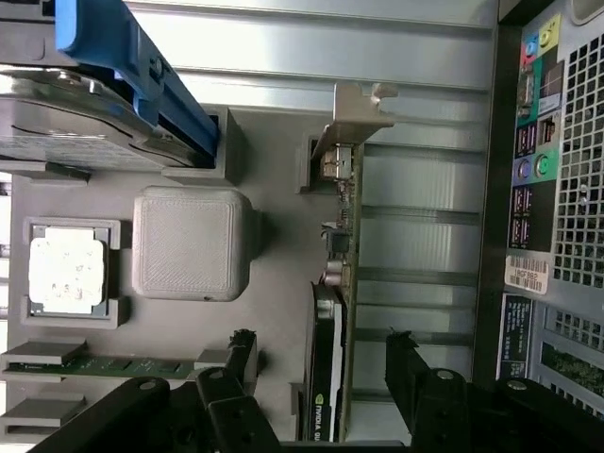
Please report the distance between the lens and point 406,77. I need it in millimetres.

236 millimetres

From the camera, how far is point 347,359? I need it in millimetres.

163 millimetres

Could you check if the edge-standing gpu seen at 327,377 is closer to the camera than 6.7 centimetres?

no

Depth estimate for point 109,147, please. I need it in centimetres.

14.6 centimetres

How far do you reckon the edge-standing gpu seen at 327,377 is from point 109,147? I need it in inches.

5.1 inches

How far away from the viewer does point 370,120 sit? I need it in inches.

4.5 inches

